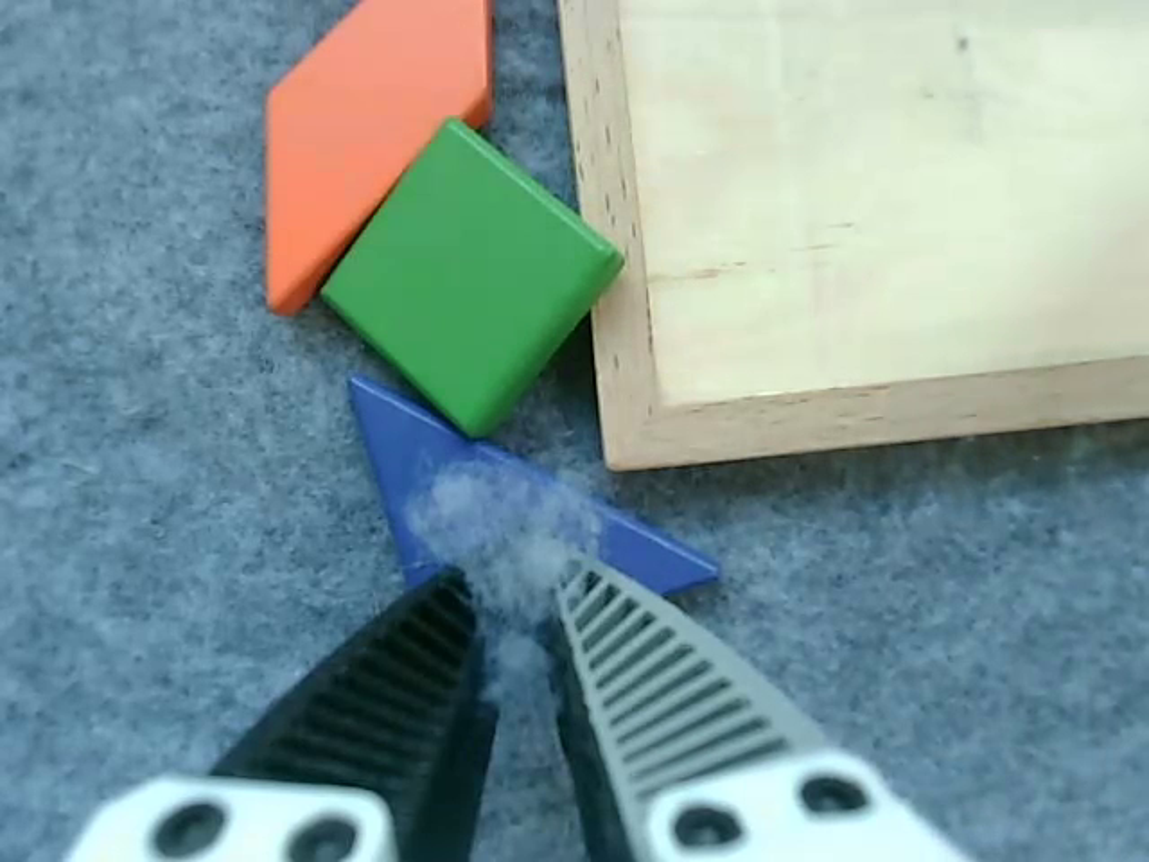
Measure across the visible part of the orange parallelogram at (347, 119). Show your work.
Physical size ≈ 2.5 cm
Endpoints: (294, 66), (401, 173)
Size in the image = sqrt((401 - 294)^2 + (173 - 66)^2) = 151 px
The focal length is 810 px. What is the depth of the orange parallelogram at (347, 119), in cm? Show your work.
Depth = focal length * physical size / size in the image = 810 * 2.5 / 151 = 13.4 cm
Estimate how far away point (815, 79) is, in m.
0.132
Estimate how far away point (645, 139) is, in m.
0.130
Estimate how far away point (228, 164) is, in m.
0.136
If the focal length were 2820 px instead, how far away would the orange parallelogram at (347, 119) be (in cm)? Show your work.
Depth = focal length * physical size / size in the image = 2820 * 2.5 / 151 = 46.7 cm
